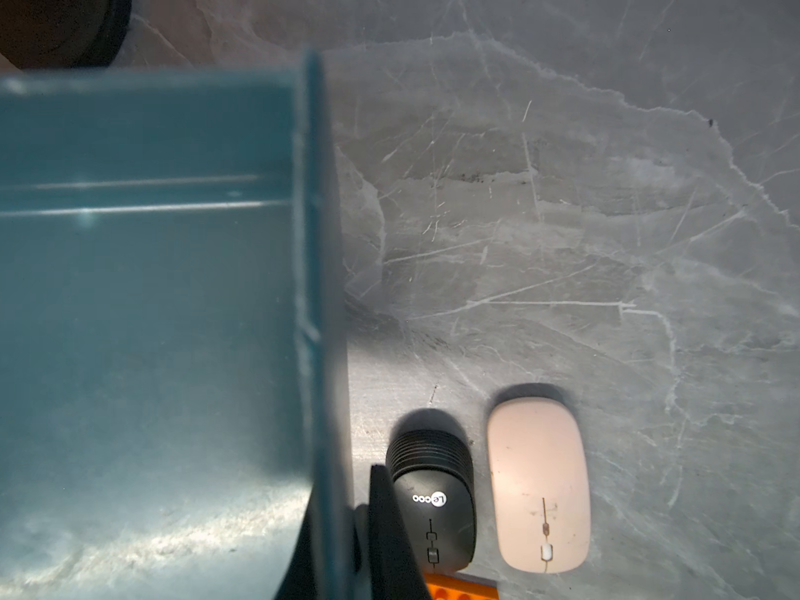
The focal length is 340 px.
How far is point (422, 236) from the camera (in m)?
0.224
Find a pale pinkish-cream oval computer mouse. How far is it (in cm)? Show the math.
Position in the image: (537, 459)
Endpoints: (530, 397), (550, 573)
Apparent size = √((550 − 530)² + (573 − 397)²) = 177 px
Physical size ≈ 10.9 cm
Distance from the camera = focal length × physical size ÷ apparent size = 340 × 10.9 ÷ 177 = 20.9 cm
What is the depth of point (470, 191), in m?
0.216
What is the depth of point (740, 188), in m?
0.192
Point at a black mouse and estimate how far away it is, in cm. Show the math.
Position in the image: (427, 457)
Endpoints: (419, 430), (460, 569)
Apparent size = √((460 − 419)² + (569 − 430)²) = 145 px
Physical size ≈ 9.4 cm
Distance from the camera = focal length × physical size ÷ apparent size = 340 × 9.4 ÷ 145 = 22.0 cm
